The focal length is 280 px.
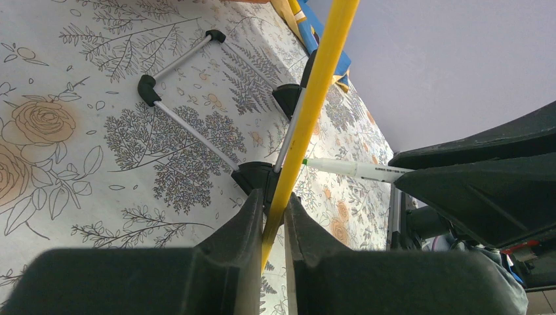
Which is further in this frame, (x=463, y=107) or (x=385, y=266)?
(x=463, y=107)

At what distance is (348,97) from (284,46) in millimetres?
252

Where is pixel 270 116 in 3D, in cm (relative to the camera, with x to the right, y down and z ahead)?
(-1.1, -5.5, 35.5)

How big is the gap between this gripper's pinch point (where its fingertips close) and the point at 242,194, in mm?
114

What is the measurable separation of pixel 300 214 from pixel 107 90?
17.4 cm

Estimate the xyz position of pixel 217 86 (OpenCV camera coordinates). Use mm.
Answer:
(-66, -78, 299)

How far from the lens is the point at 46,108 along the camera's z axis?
163mm

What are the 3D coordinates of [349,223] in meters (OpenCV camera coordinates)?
(0.099, 0.089, 0.397)

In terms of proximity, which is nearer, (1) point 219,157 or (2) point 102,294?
(2) point 102,294

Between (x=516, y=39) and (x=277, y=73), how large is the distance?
60.8 centimetres

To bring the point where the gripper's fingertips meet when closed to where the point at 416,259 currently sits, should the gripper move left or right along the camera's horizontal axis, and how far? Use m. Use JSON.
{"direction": "right", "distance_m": 0.019}

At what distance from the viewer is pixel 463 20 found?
0.662m

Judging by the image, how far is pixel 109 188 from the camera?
0.171 m

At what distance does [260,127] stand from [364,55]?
0.559m

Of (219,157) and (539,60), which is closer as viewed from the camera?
(219,157)

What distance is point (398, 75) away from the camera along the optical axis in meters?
0.753

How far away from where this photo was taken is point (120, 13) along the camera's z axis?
0.237 meters

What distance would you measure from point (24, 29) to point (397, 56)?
2.487 ft

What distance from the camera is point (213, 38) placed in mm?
327

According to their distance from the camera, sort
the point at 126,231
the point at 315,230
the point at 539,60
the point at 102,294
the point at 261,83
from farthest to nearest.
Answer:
the point at 539,60 → the point at 261,83 → the point at 126,231 → the point at 315,230 → the point at 102,294

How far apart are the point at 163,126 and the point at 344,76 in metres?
0.547

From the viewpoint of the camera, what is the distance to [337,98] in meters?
0.615

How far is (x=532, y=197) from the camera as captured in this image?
0.154 m

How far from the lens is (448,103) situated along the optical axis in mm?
739

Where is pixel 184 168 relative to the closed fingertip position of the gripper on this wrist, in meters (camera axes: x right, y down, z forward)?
(-0.072, -0.013, 0.072)

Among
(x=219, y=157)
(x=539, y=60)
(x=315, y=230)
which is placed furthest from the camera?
(x=539, y=60)

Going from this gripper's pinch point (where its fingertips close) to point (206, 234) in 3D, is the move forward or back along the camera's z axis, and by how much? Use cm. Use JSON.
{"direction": "forward", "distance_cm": 6.0}
